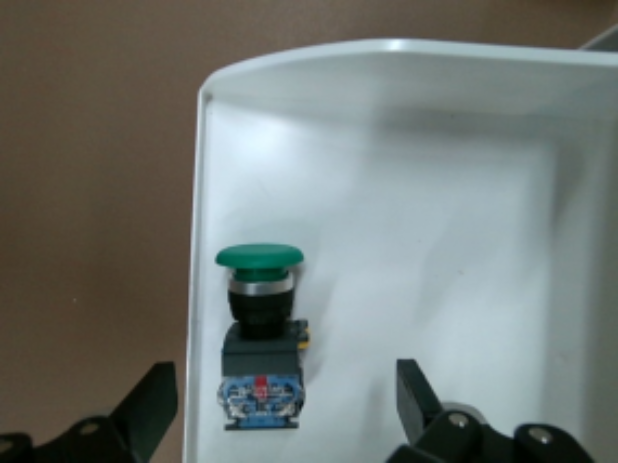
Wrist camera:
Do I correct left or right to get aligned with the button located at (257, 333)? left
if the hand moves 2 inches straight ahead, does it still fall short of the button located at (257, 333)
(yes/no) no
